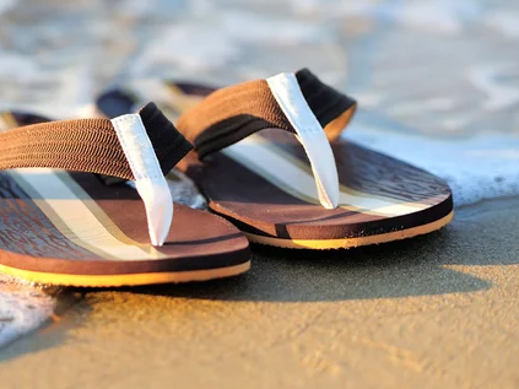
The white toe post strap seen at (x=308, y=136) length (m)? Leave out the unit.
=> 0.087
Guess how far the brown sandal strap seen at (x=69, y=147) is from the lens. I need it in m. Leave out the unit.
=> 0.755
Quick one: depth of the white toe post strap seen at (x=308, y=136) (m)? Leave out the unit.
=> 0.787
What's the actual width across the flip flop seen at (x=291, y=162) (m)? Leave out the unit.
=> 0.104
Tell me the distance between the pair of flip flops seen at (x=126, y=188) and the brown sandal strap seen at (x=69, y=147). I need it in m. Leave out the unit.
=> 0.071
